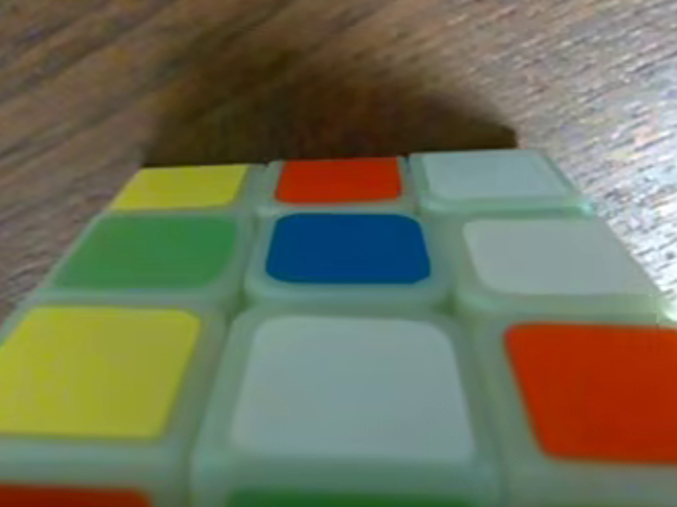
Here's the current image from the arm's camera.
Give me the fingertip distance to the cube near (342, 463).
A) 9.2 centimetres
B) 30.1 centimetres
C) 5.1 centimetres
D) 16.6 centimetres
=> C)
